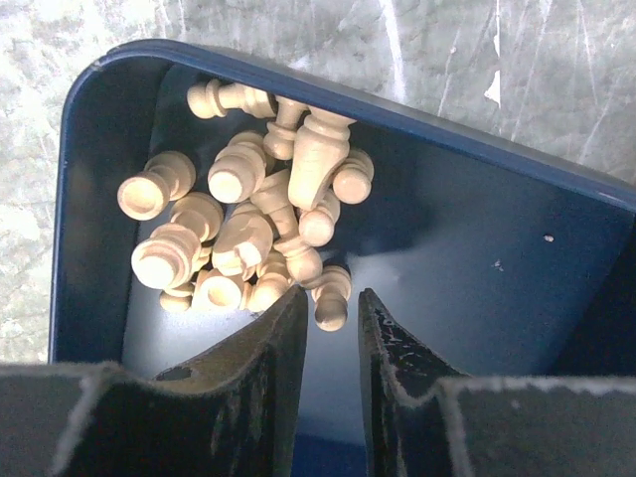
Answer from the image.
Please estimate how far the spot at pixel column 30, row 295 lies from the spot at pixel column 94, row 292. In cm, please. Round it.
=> 7 centimeters
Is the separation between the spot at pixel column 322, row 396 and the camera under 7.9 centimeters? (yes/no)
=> no
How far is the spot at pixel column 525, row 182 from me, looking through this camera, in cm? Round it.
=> 15 centimeters
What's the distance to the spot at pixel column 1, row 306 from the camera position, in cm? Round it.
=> 18 centimeters
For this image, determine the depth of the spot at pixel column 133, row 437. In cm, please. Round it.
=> 4 centimeters
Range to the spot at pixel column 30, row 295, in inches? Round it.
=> 7 inches
